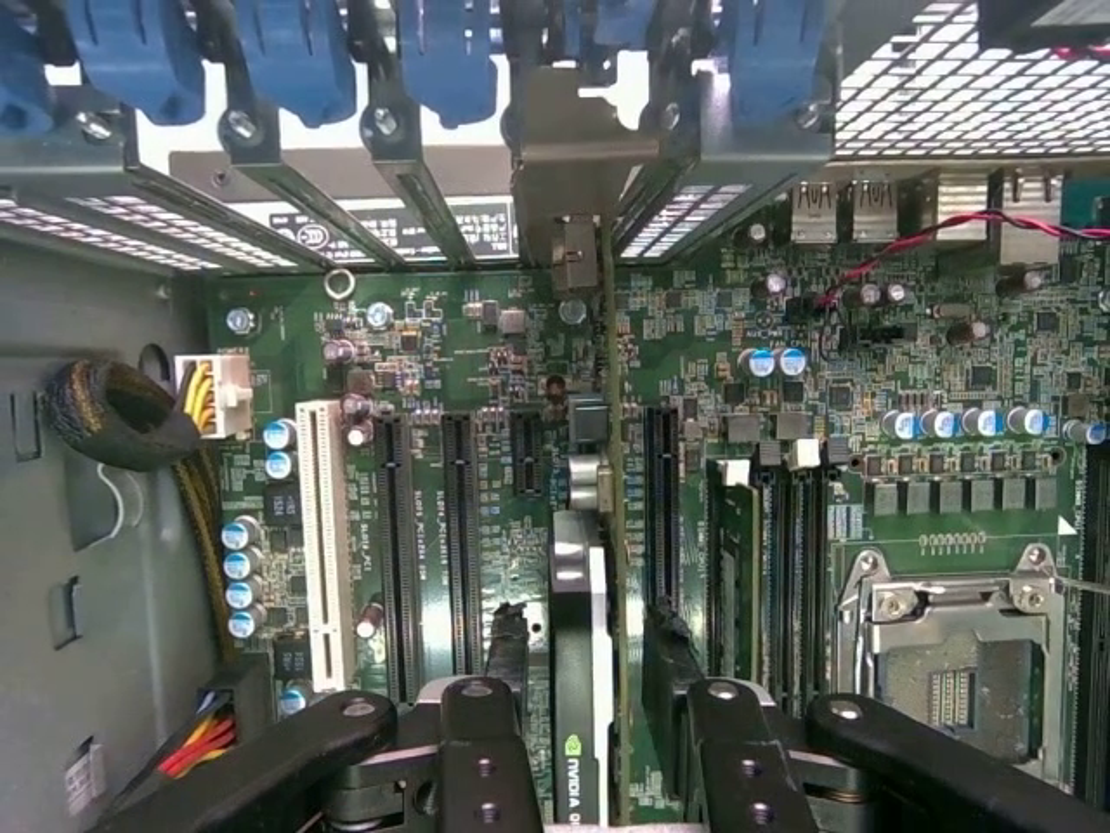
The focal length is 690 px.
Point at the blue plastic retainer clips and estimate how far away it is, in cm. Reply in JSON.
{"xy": [453, 61], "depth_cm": 8.6}
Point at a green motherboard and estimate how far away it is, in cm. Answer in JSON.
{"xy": [441, 375], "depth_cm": 20.8}
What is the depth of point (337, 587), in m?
0.203
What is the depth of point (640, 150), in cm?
9.8
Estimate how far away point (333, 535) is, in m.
0.202
